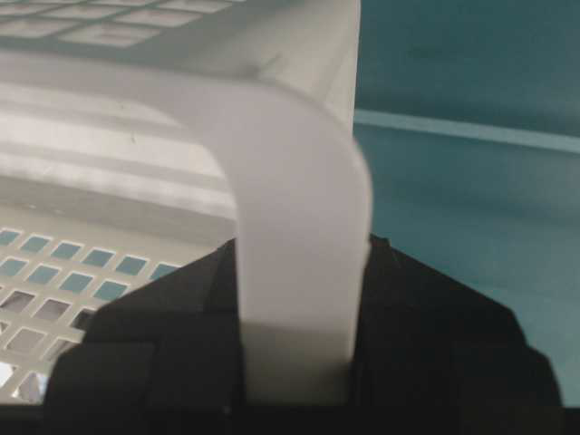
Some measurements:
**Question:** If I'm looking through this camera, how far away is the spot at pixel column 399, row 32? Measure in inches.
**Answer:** I'd say 19.1 inches.

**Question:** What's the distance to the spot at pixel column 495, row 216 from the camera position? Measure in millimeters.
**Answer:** The depth is 528 millimeters.

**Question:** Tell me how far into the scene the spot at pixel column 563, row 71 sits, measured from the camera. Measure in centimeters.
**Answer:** Around 46.1 centimeters.

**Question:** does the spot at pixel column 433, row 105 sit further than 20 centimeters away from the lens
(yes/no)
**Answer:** Yes

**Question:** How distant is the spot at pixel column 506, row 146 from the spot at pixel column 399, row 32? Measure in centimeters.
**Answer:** I get 13.2 centimeters.

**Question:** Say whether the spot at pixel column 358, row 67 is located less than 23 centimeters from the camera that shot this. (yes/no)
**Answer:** No

